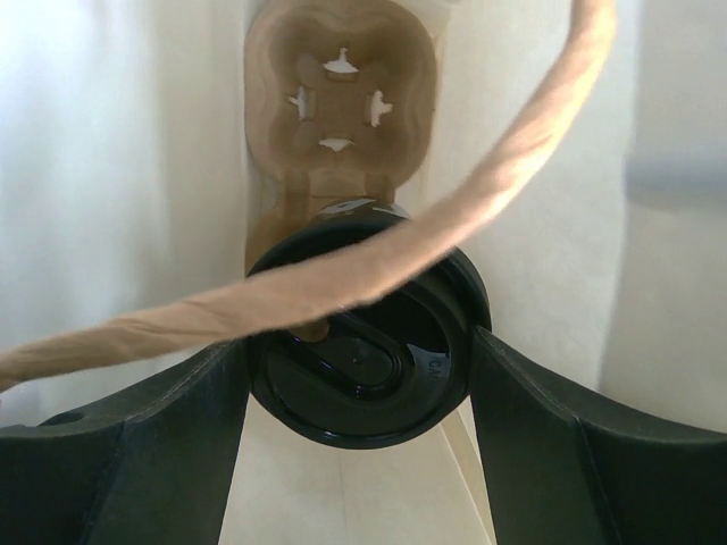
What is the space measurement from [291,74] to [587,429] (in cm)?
18.6

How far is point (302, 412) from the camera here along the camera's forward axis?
14.8 cm

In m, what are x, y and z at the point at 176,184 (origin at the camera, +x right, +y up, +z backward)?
(-0.082, 0.041, -0.195)

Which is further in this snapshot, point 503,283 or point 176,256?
point 503,283

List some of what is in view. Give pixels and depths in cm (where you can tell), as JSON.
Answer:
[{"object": "takeout coffee", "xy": [364, 352], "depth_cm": 14.0}, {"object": "cardboard cup carrier", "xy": [341, 91]}]

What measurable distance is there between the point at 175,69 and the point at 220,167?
0.044 meters

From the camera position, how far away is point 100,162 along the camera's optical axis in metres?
0.177

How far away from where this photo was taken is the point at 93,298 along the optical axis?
0.614 feet

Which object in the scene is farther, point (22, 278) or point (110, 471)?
point (22, 278)

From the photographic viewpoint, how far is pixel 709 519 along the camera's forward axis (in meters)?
0.048

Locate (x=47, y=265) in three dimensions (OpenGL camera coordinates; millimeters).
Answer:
(-124, 5, -173)

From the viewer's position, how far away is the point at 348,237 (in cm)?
13.9

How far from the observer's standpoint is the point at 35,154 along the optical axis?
0.161 metres

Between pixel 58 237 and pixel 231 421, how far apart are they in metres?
0.113

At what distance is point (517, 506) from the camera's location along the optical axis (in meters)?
0.098

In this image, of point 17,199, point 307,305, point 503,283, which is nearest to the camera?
point 307,305

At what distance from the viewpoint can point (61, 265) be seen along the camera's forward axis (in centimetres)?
17.6

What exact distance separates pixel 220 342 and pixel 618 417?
0.096 m
